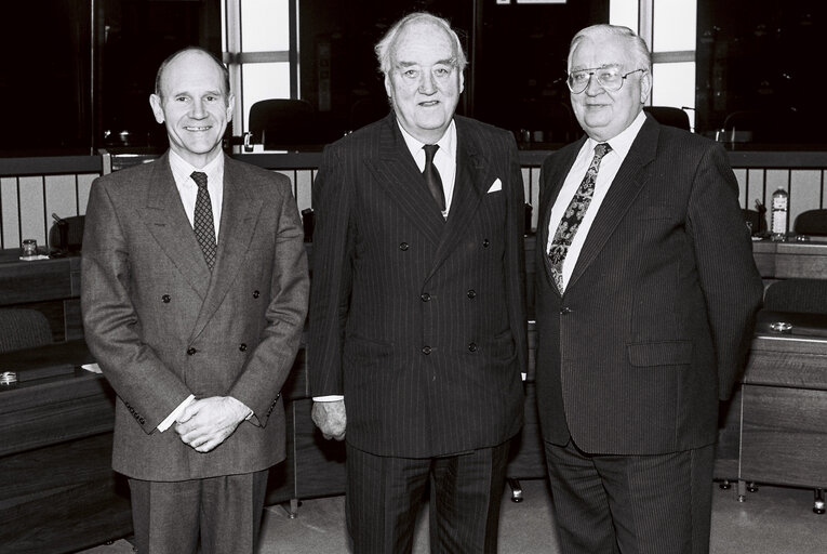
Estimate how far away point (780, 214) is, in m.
4.738
